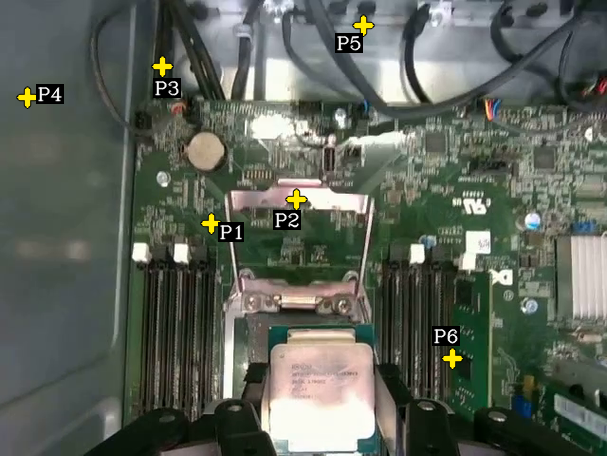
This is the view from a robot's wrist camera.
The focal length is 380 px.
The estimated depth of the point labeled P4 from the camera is 12.7 cm.
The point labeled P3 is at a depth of 22.1 cm.
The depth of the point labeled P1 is 20.1 cm.
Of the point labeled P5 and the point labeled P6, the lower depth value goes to the point labeled P6.
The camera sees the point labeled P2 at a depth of 19.7 cm.
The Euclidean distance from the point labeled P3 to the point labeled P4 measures 10.7 cm.
